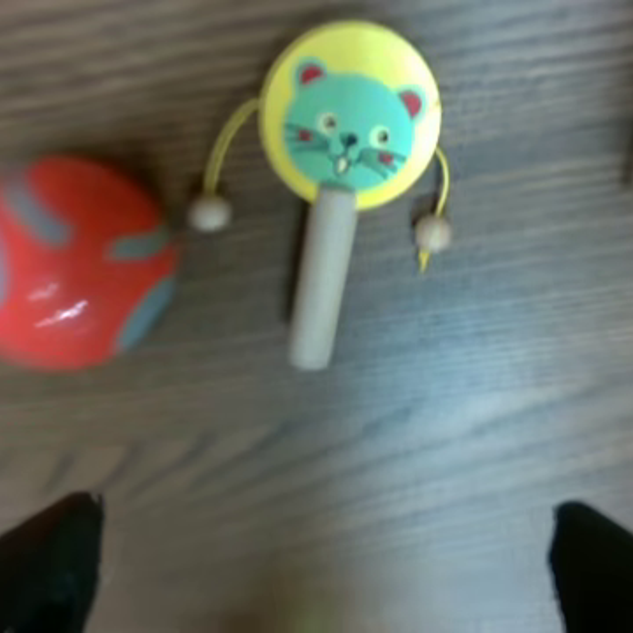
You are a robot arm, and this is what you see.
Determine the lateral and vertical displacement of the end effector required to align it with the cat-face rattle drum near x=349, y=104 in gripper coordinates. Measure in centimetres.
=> It's 0.5 cm right and 5.6 cm up.
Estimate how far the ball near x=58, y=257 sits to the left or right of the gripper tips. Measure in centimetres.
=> It's 6.4 cm left.
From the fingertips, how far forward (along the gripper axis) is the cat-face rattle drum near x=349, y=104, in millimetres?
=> About 96 mm.
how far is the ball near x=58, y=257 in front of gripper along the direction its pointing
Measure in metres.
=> Still 0.056 m.
